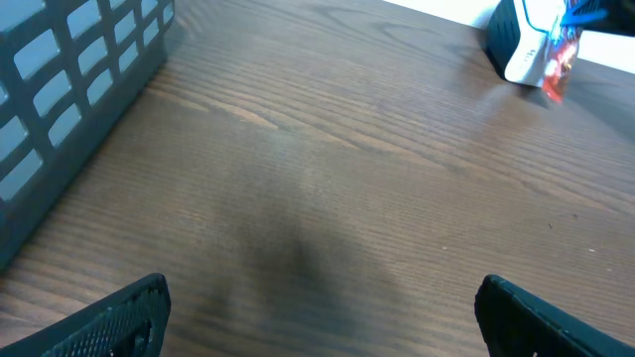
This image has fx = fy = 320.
The surface at (270, 210): less than 10 cm from camera? (yes/no)
No.
Please tell me the depth of the surface at (426, 81) as seen from the camera.
38.3 cm.
Quick check: how far is the surface at (38, 183) from the surface at (216, 148)?
11.3 cm.
What's the distance between the surface at (426, 81) and the surface at (342, 184)?
20.3 cm.
Which one is closer up, the surface at (141, 129) or the surface at (38, 183)?
The surface at (38, 183).
the surface at (342, 184) further from lens than the surface at (399, 95)
(yes/no)
No.
Estimate depth: the surface at (216, 148).
25.6 cm.
